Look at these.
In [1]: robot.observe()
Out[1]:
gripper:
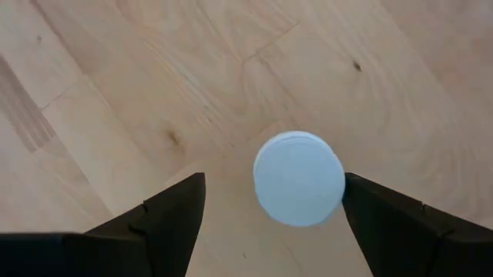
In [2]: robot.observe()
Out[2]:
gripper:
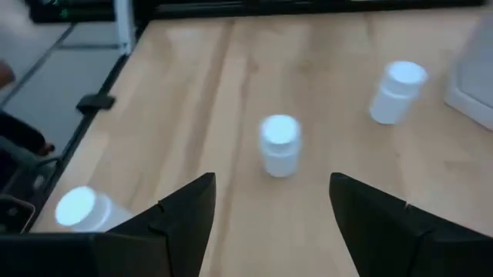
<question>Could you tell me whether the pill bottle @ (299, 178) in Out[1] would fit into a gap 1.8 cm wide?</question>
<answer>Nope.</answer>
